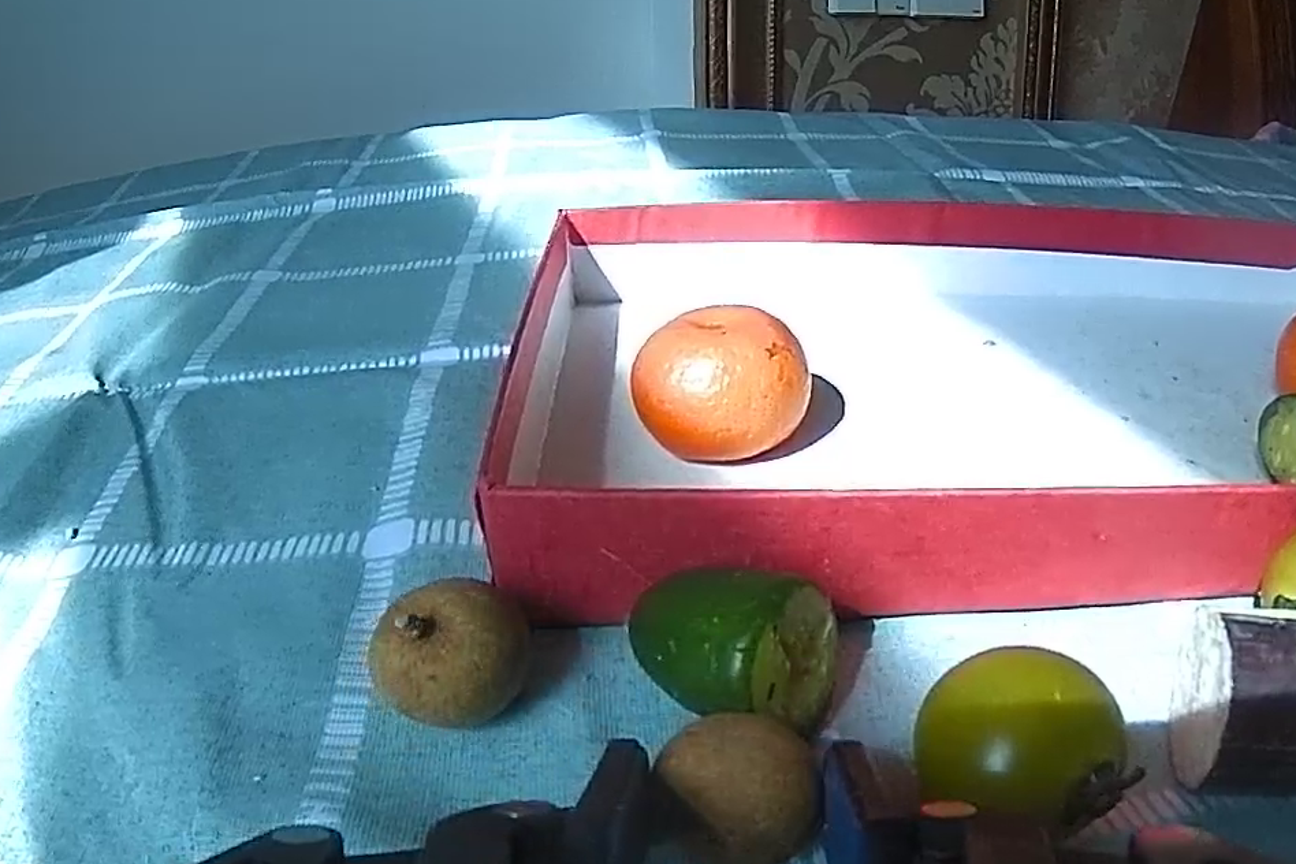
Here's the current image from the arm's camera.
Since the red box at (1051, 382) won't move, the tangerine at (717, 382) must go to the right in the image to meet it.
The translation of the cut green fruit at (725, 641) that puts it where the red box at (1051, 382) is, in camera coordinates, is 9.9 centimetres to the right, 6.2 centimetres up and 14.0 centimetres forward.
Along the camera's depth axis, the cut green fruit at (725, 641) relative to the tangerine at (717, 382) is closer.
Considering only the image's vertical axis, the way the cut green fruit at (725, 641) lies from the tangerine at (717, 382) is down.
